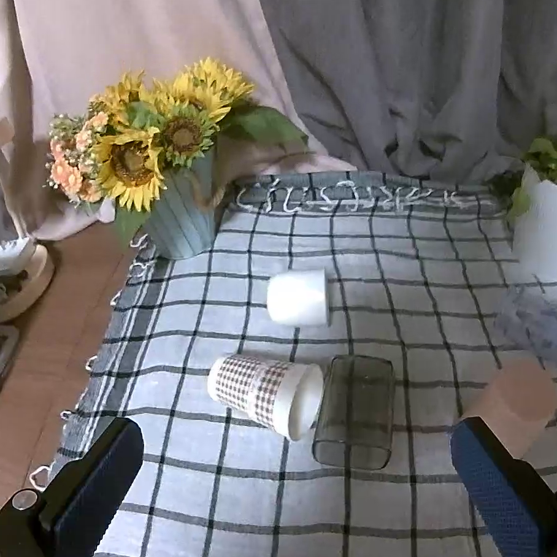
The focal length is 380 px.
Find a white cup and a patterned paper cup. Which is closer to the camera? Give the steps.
White cup: pixel (295, 294), depth ≈ 40.5 cm
Patterned paper cup: pixel (275, 394), depth ≈ 31.5 cm
Compare the depths: 31.5 < 40.5
Closer: patterned paper cup
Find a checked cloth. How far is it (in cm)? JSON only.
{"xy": [231, 537], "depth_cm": 28.7}
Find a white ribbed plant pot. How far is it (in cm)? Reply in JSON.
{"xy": [554, 233], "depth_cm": 42.0}
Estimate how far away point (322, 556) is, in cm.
27.3
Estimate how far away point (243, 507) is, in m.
0.307
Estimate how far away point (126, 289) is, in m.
0.515
